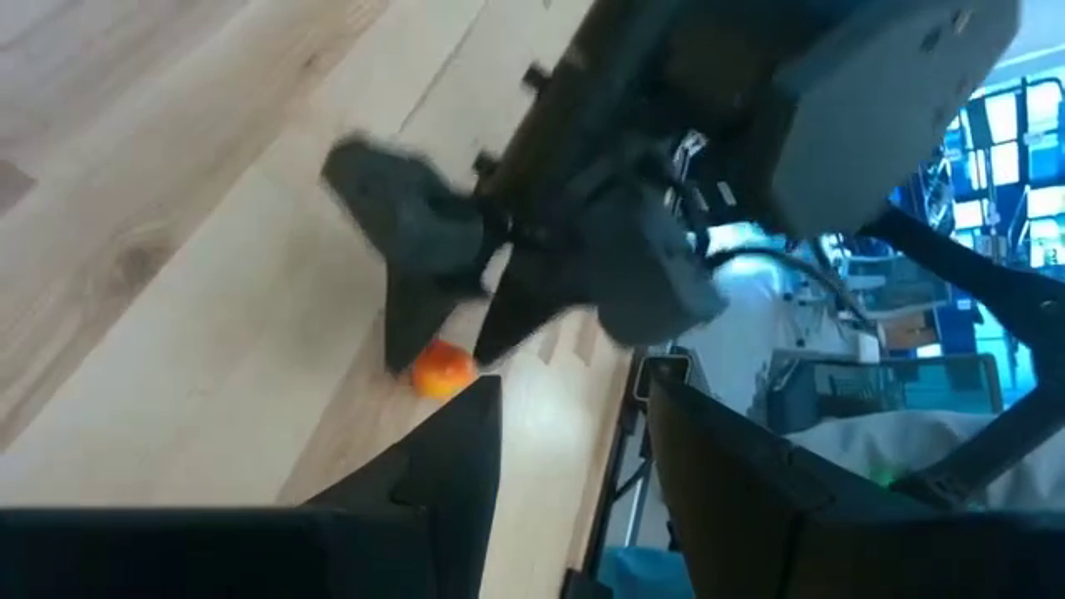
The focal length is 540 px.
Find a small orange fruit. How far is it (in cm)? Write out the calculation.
Location: (445, 366)
Opposite edges: (423, 395), (462, 350)
Span in pixels = √((462 - 423)² + (395 - 350)²) = 60 px
True span ≈ 3.1 cm
Distance = focal length × true span / span in pixels = 540 × 3.1 / 60 = 27.9 cm
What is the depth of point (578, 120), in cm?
19.6
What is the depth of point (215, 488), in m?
0.207
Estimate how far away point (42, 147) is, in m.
0.179
